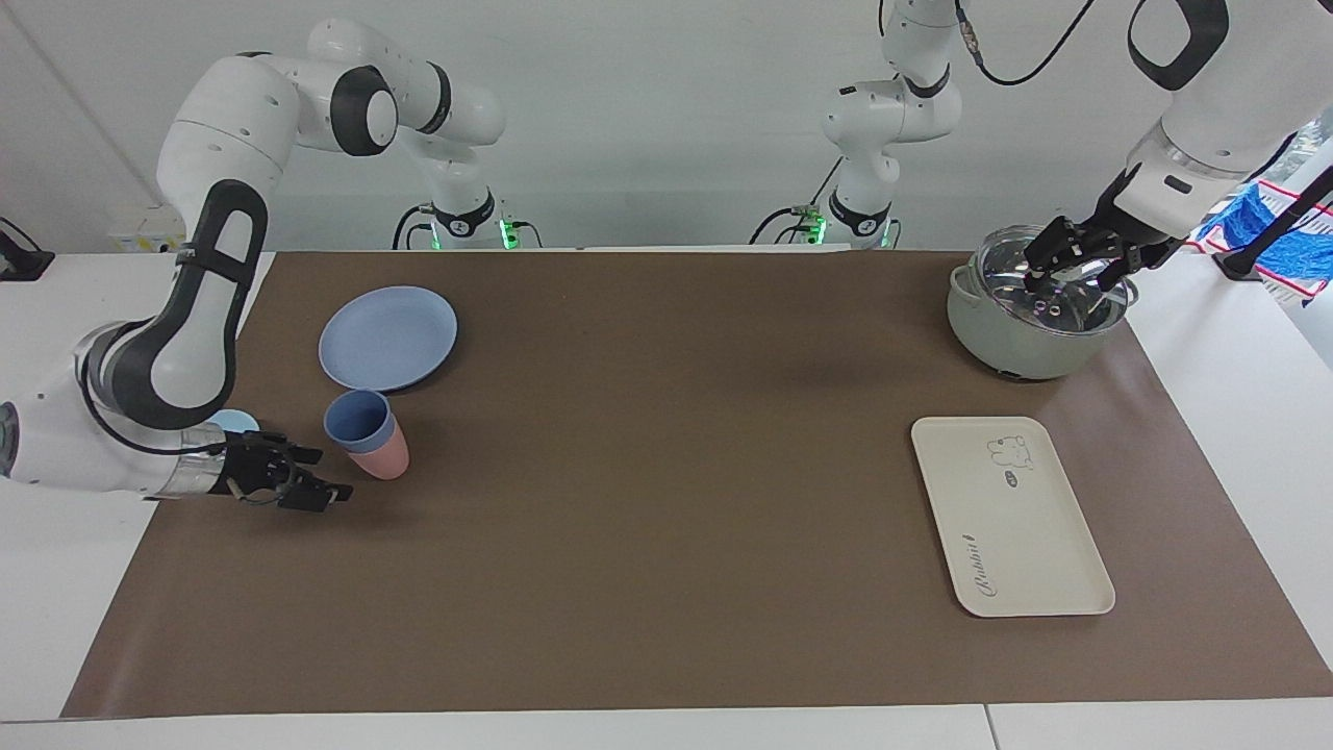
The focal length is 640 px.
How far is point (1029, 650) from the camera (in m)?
0.827
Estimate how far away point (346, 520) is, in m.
0.919
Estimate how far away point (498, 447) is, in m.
0.992
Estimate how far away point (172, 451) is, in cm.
67.0
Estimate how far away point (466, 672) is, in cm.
80.5
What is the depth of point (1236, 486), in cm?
98.1
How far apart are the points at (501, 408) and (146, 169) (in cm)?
148.5
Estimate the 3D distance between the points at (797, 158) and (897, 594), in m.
1.334
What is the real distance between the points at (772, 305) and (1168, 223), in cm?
67.0
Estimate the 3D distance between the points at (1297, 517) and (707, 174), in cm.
145.6
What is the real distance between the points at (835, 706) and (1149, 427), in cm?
70.5
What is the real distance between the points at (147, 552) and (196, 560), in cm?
7.1
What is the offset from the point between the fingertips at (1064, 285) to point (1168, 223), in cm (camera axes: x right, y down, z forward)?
-3.6, -2.5, -19.9
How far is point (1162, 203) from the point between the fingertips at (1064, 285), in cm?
20.8
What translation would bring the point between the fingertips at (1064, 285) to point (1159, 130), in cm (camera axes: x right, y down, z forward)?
-2.8, -11.2, -17.9
